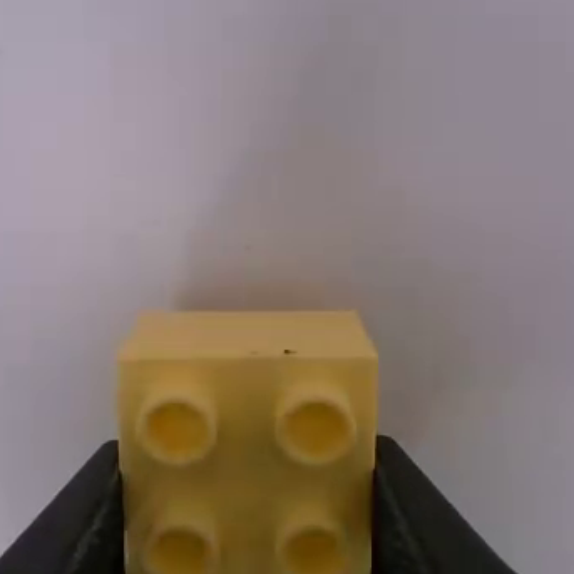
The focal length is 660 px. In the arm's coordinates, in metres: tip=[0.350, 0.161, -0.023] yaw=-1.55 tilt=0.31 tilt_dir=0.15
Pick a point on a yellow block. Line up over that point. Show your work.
Yellow block: pixel (248, 499)
Where the gripper would land: (251, 477)
Gap right in the picture: about 0.000 m
Gap up in the picture: about 0.005 m (as if seen from straight overhead; perspective puts the point's pixel below the landing spot)
Picture right, in the arm's axes = (cos(yaw), sin(yaw)) = (cos(-1.55), sin(-1.55)) = (0.021, -1.000)
Picture up, in the arm's axes = (-sin(yaw), cos(yaw)) = (1.000, 0.021)
Move = gap right * picture right + gap up * picture up = 0.000 * (0.021, -1.000) + 0.005 * (1.000, 0.021) = (0.005, 0.000) m
New position = tip + move = (0.350, 0.161) + (0.005, 0.000) = (0.355, 0.161) m
Length of the move = sqrt(0.005^2 + 0.000^2) = 0.005 m
Lined up before the move (within 0.02 m)? 0.005 < 0.02, so yes
